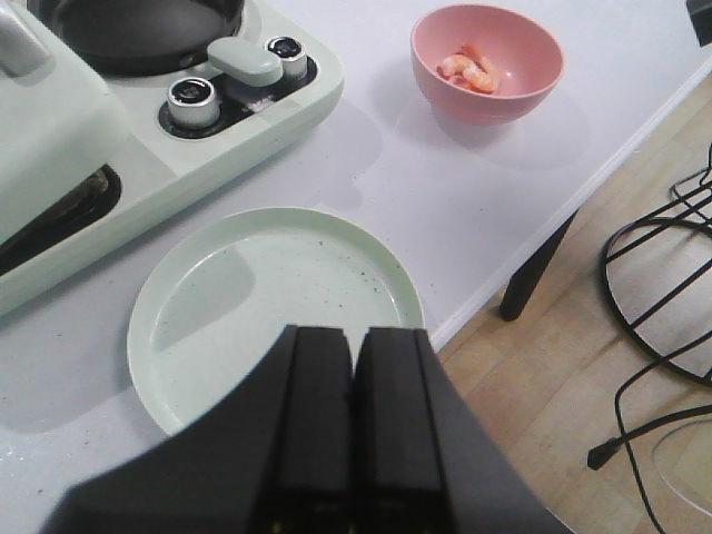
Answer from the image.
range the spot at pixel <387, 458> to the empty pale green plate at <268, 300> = 30.4 cm
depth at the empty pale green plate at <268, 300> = 37.1 cm
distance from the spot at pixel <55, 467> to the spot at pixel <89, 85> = 21.0 cm
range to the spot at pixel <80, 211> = 33.8 cm
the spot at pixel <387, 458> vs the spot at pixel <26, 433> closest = The spot at pixel <387, 458>
